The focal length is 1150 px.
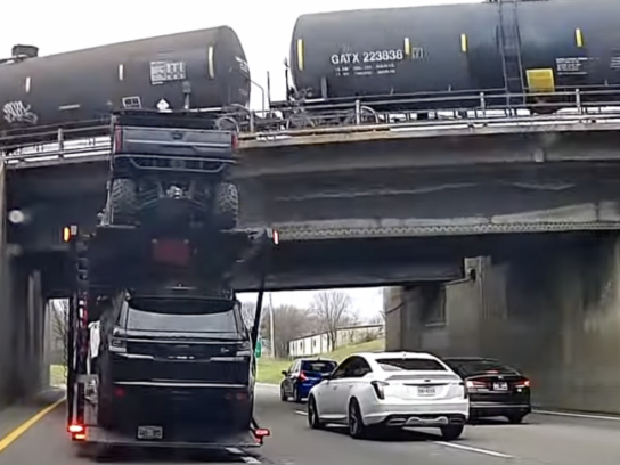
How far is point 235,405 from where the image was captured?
14827 mm

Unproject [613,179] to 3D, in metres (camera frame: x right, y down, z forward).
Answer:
(7.63, -1.33, 28.79)

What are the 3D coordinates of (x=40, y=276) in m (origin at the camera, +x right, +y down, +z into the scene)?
(-10.37, 1.70, 44.44)

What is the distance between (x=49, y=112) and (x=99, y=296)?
13.6 meters

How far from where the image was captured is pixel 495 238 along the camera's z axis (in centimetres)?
3115

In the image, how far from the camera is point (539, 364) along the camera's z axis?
108ft

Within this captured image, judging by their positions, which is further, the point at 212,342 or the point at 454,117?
the point at 454,117

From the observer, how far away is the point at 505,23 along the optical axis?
27.8m

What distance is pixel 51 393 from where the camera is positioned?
160 feet

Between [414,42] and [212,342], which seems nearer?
[212,342]

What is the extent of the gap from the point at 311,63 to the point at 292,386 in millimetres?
15382

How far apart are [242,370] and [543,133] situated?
49.7 feet

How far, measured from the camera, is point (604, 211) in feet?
93.9

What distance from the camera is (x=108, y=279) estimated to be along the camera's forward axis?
16.6m

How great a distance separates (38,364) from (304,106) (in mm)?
24963

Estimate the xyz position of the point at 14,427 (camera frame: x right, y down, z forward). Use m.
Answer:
(-5.68, 3.76, 22.02)

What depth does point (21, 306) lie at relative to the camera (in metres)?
38.1

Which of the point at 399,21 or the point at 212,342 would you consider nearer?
the point at 212,342

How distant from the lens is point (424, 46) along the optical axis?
27.8 metres

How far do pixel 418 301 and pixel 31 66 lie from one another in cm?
2197

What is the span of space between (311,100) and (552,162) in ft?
20.2
